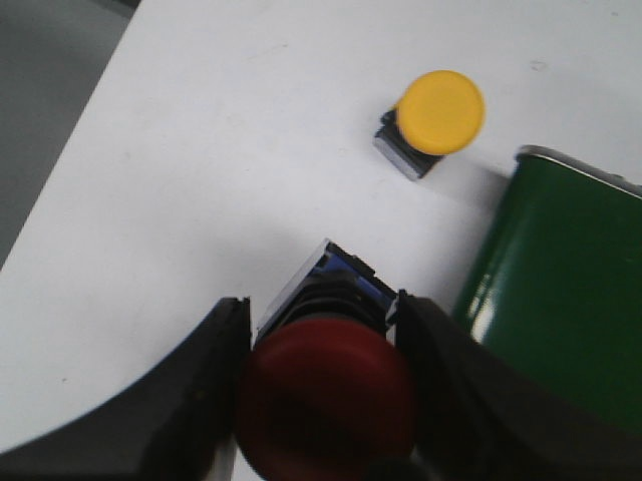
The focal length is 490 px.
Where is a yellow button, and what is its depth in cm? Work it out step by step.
Location: (439, 109)
Edge pixels: (410, 143), (471, 82)
Span in the image = sqrt((471 - 410)**2 + (143 - 82)**2) = 86 px
Real span ~ 3.9 cm
Depth = focal length * real span / span in the image = 490 * 3.9 / 86 = 22.2 cm
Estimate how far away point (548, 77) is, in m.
0.298
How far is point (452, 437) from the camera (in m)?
0.084
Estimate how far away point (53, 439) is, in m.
0.064
